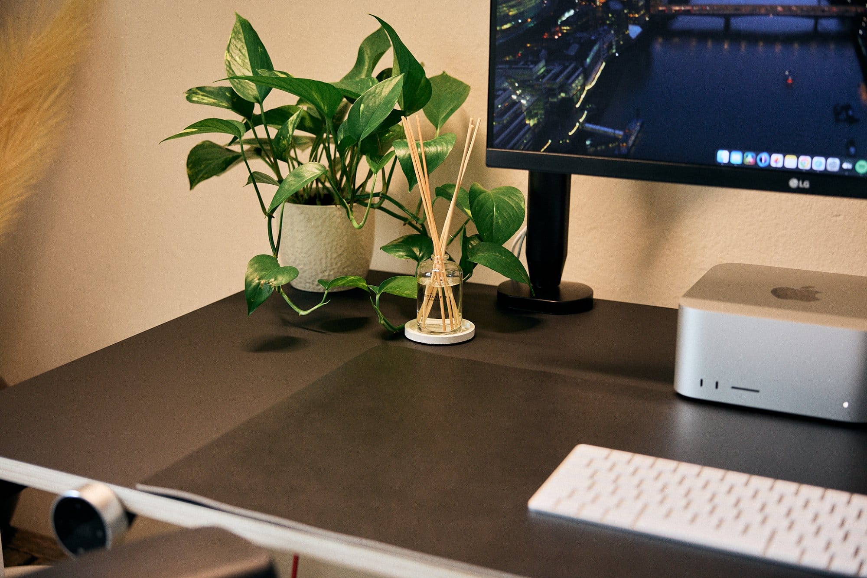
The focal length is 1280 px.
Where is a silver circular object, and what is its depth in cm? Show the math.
Pixel: (88, 519)
Edges: (52, 528), (124, 509)
Apparent size = √((124 − 52)² + (528 − 509)²) = 74 px
True size ≈ 6.6 cm
Depth = focal length × true size ÷ apparent size = 1280 × 6.6 ÷ 74 = 114.2 cm
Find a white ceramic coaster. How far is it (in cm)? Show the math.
Pixel: (439, 337)
Edges: (403, 333), (475, 333)
Apparent size = 475 − 403 = 72 px
True size ≈ 8.2 cm
Depth = focal length × true size ÷ apparent size = 1280 × 8.2 ÷ 72 = 145.8 cm
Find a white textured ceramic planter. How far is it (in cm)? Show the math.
Pixel: (324, 244)
Edges: (280, 241), (373, 246)
Apparent size = √((373 − 280)² + (246 − 241)²) = 93 px
True size ≈ 11.7 cm
Depth = focal length × true size ÷ apparent size = 1280 × 11.7 ÷ 93 = 161.0 cm
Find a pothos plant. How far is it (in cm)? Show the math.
Pixel: (345, 157)
Edges: (189, 89), (524, 269)
Apparent size = √((524 − 189)² + (269 − 89)²) = 380 px
True size ≈ 45.7 cm
Depth = focal length × true size ÷ apparent size = 1280 × 45.7 ÷ 380 = 153.9 cm
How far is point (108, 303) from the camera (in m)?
2.097
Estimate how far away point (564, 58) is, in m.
1.393
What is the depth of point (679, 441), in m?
1.225
